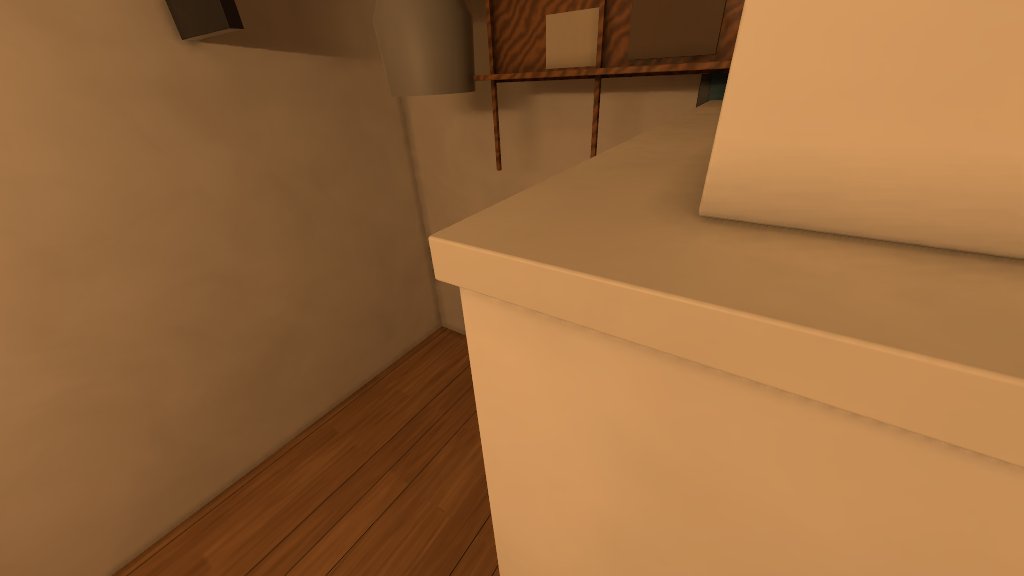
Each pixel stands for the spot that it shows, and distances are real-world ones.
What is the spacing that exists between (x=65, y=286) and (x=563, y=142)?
1739mm

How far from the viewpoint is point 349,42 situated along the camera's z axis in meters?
1.617

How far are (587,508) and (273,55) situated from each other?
1.827 m

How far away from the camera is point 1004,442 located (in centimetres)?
10.8

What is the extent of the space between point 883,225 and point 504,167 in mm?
1674

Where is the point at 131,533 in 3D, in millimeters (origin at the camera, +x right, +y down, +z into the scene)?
(-1462, 943, 1391)

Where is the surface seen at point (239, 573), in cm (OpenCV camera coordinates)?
(-102.2, 107.0, 135.7)

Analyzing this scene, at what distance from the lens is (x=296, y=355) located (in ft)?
5.812

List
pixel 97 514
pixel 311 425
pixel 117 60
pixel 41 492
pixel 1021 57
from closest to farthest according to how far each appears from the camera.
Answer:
pixel 1021 57
pixel 117 60
pixel 41 492
pixel 97 514
pixel 311 425

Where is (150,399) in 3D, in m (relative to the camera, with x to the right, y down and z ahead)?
(-1.337, 0.412, 1.339)

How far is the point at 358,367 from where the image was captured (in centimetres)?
210.7

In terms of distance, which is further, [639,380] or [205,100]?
[205,100]

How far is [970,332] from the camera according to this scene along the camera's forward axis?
119 millimetres

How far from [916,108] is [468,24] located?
1198mm

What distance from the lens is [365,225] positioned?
1.914 m

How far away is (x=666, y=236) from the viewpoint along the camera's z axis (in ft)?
0.647

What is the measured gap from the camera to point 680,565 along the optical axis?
237mm

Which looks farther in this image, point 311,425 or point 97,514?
point 311,425

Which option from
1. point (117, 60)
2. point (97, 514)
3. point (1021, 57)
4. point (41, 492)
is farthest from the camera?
point (97, 514)

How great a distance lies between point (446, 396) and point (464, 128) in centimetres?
143.6

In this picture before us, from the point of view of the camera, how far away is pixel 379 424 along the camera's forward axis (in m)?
1.918

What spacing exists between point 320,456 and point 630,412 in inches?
79.06

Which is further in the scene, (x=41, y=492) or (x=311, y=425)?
(x=311, y=425)
